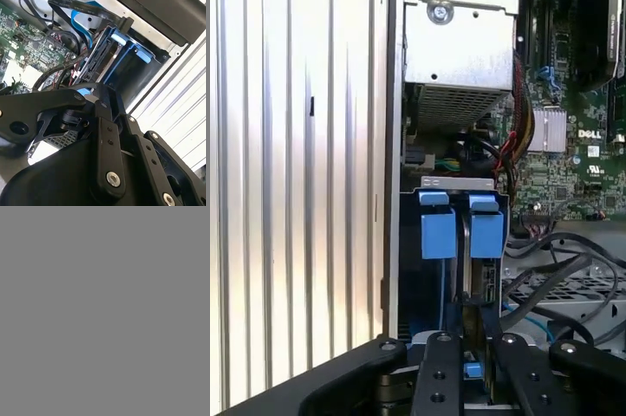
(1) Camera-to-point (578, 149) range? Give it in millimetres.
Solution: 351
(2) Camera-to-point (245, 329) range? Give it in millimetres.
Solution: 342
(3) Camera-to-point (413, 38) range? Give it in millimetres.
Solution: 188
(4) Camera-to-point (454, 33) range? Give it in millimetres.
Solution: 191
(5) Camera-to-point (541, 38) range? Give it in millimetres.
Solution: 341
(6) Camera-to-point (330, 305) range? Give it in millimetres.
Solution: 352
